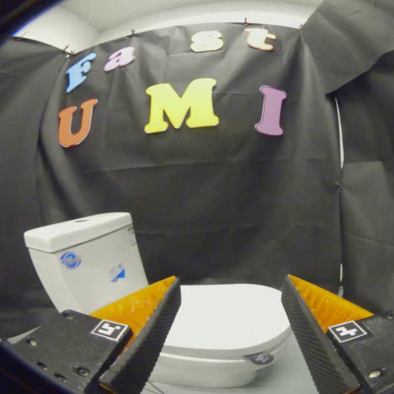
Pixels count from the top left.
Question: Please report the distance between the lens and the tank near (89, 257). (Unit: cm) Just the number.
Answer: 42.5

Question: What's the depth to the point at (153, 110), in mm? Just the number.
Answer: 974

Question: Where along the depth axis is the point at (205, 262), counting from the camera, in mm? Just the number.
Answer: 1109

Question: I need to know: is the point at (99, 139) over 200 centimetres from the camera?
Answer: nope

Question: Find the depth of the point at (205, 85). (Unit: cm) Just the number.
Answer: 92.8

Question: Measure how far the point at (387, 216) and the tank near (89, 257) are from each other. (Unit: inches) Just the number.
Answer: 38.9

